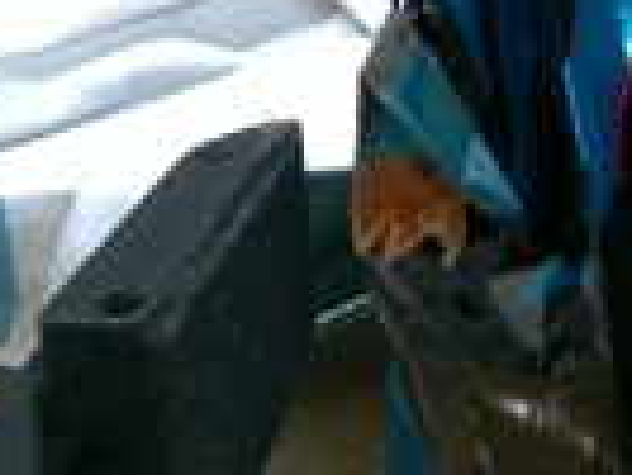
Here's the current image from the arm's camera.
The depth of point 330,45 exceeds that of point 35,235 by 18.9 cm.
The z-distance from the camera to point 149,40 is 36.9 cm.
Seen from the camera, point 21,244 lies at a depth of 19.3 cm.
The distance separating point 140,78 and point 21,244 is roughly 17.7 cm.
Seen from the camera, point 130,45 lies at a depth of 36.7 cm.
By my estimate, point 335,472 is 27.6 cm from the camera.
The camera is separated from point 140,78 by 36.1 cm.
Between point 149,40 and point 35,235, the distance is 18.9 cm.
